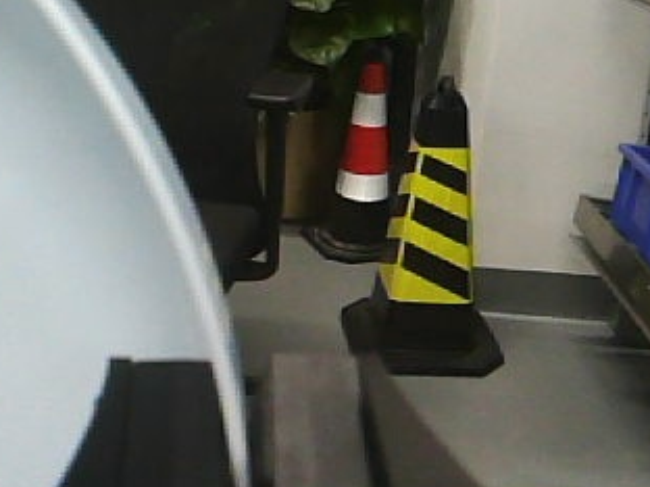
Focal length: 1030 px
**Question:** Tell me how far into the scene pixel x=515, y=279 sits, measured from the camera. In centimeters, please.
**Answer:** ~258.2 cm

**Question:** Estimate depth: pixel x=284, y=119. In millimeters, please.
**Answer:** ~1662 mm

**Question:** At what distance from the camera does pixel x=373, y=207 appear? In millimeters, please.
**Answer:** ~2861 mm

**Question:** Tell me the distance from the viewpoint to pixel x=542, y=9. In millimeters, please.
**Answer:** ~2344 mm

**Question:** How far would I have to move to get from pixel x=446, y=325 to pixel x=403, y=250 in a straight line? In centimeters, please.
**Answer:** ~19.7 cm

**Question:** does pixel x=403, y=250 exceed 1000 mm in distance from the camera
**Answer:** Yes

